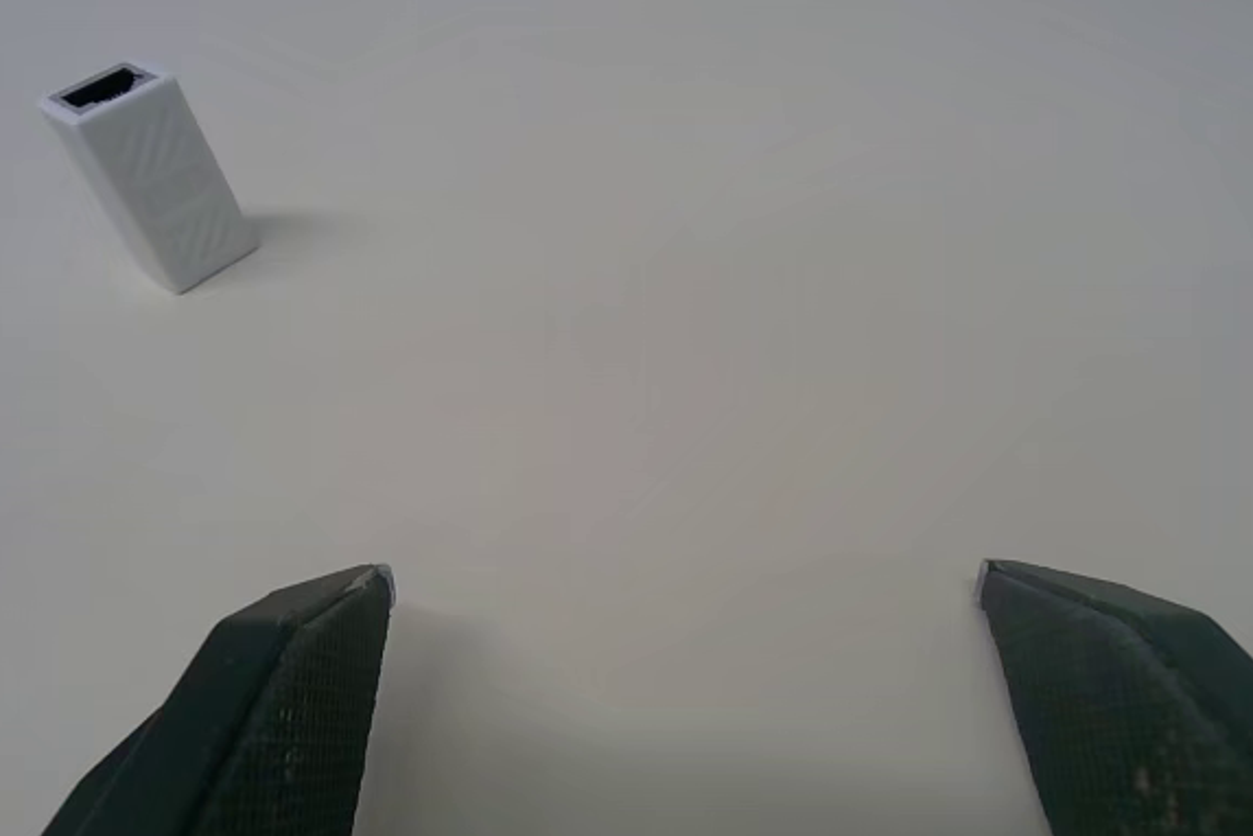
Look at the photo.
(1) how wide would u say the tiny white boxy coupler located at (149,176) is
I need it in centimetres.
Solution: 2.0 cm
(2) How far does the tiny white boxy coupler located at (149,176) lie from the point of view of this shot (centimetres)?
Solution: 14.3 cm
